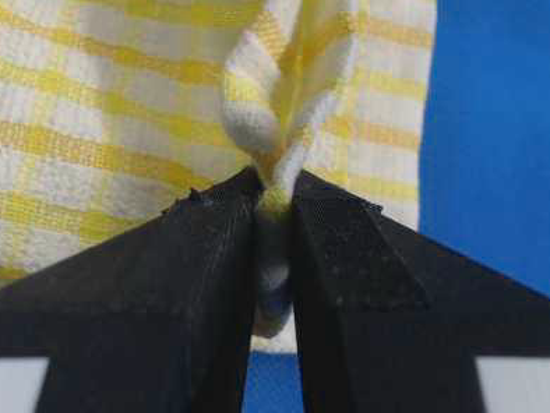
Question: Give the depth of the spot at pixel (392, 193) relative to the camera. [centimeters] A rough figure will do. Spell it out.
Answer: Nineteen centimetres

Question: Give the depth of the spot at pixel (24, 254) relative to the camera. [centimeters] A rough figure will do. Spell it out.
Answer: Seventeen centimetres

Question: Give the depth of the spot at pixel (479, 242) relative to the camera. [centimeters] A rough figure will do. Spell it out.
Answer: Twenty-two centimetres

